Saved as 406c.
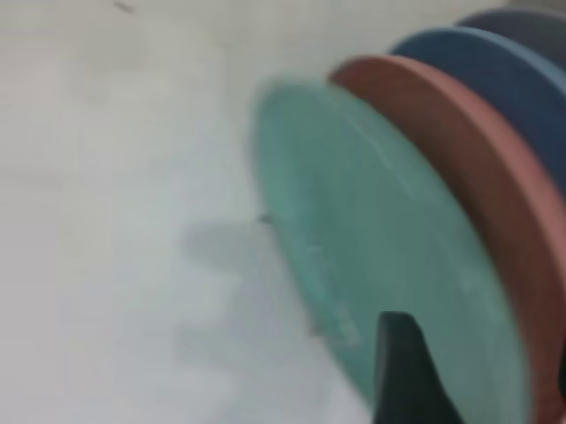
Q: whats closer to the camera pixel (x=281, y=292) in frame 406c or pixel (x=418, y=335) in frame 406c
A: pixel (x=418, y=335) in frame 406c
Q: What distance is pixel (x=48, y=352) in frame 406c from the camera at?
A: 34.4 centimeters
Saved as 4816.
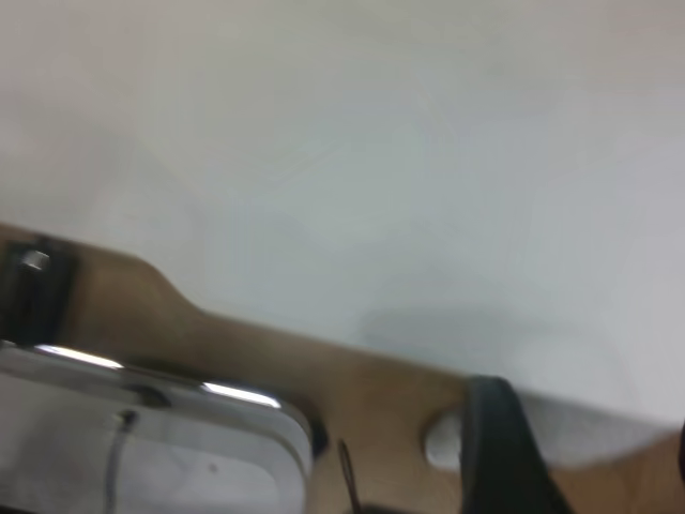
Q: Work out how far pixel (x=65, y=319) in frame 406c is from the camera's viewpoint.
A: 34.6 centimeters
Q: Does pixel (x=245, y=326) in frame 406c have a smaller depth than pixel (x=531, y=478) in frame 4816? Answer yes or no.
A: no
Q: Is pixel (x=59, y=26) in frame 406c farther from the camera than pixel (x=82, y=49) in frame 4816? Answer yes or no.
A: no
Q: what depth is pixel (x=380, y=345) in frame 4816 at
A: 42.8 centimeters
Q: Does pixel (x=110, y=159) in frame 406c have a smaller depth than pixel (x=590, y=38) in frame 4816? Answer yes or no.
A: yes
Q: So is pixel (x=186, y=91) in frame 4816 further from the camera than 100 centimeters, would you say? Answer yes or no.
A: no
